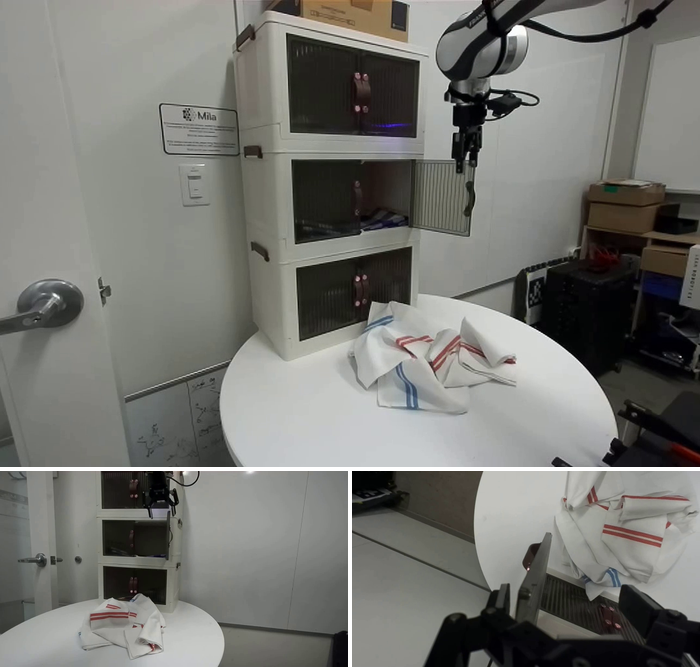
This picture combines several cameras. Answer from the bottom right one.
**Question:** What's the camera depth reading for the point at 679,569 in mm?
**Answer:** Roughly 586 mm.

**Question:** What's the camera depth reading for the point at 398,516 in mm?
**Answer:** Roughly 1397 mm.

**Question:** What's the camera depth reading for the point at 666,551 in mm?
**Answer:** Roughly 510 mm.

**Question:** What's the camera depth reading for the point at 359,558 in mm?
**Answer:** Roughly 892 mm.

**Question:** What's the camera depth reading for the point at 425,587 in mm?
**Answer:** Roughly 881 mm.

